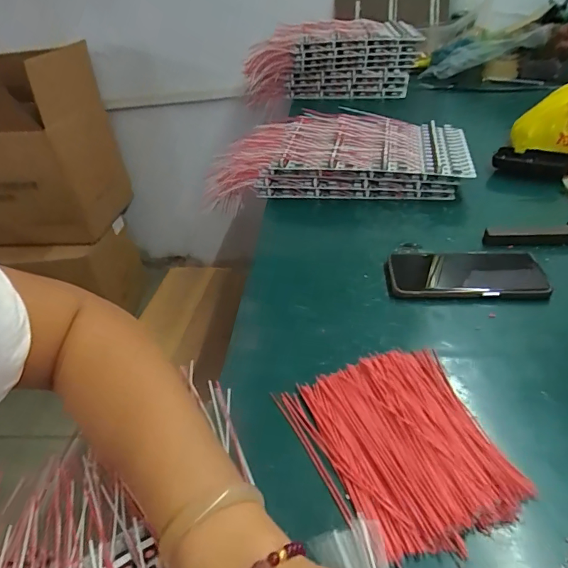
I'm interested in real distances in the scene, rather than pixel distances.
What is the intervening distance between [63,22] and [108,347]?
1.251m

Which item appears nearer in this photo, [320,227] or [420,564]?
[420,564]

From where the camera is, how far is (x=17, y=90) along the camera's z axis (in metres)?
1.089

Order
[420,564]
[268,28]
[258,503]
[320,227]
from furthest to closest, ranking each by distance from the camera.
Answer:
[268,28]
[320,227]
[420,564]
[258,503]

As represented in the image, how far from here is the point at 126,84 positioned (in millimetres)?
1246

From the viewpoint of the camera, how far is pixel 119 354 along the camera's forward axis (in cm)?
30.0

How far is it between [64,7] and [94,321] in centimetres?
121.3

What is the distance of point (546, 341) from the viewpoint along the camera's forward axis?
0.408m

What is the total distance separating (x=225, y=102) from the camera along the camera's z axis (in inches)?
47.33

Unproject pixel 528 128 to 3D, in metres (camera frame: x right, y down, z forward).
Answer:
(0.370, -0.235, 0.660)

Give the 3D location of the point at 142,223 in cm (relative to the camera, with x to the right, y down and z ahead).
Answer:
(-55.2, -23.7, 169.9)

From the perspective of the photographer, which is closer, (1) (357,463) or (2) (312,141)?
(1) (357,463)

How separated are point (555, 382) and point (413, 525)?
186 mm

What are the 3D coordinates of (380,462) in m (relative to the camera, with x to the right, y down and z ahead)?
(0.070, 0.128, 0.313)

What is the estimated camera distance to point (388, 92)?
0.996m

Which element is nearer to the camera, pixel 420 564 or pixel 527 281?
pixel 420 564

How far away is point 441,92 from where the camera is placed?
0.929m

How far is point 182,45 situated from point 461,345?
3.106ft

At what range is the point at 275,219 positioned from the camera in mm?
683

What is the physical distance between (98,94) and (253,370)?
1.196 m

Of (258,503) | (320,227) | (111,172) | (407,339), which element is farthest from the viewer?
(111,172)

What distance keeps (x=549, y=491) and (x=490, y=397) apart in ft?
0.267

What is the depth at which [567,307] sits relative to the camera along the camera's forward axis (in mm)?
441
